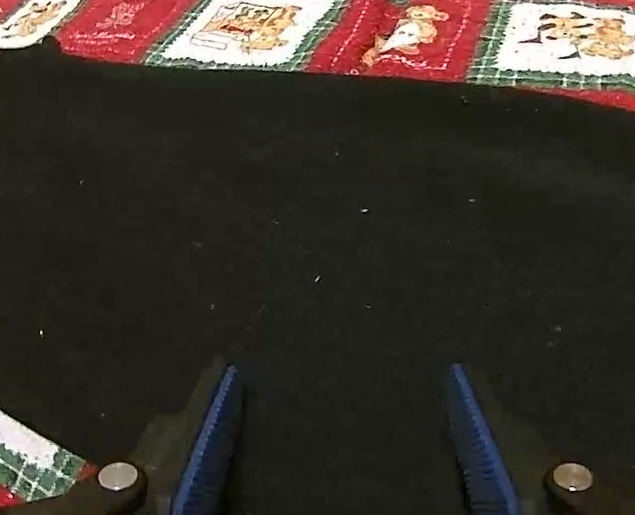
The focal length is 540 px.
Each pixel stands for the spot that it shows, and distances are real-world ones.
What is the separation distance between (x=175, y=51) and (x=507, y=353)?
22.6cm

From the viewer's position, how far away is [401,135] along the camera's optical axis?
0.549 feet

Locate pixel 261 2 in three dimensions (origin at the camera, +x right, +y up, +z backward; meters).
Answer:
(-0.033, 0.146, -0.280)

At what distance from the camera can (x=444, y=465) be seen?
0.354 feet

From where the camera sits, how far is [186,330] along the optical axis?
0.470 ft

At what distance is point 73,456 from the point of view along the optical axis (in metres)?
0.140

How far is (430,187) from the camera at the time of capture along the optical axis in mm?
153

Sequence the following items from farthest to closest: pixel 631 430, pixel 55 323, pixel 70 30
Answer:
pixel 70 30
pixel 55 323
pixel 631 430

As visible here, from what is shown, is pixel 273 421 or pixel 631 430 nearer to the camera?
pixel 631 430

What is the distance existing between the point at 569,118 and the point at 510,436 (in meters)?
0.109

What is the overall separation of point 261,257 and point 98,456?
0.242 ft

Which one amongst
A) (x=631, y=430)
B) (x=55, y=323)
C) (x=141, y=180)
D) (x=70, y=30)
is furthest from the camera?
(x=70, y=30)

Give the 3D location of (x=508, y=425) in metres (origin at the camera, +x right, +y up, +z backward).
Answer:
(0.035, -0.031, -0.091)

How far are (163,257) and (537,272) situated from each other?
0.352 ft

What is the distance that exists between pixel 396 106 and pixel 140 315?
0.107m

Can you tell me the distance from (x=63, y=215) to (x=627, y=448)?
0.189 metres

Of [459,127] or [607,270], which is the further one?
[459,127]

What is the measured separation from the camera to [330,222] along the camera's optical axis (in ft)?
0.504

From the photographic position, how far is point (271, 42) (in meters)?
0.252

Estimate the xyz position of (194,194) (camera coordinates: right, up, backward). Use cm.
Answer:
(-4.0, 2.0, -17.1)

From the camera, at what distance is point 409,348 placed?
0.126 metres

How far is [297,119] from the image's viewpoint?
18.3 centimetres
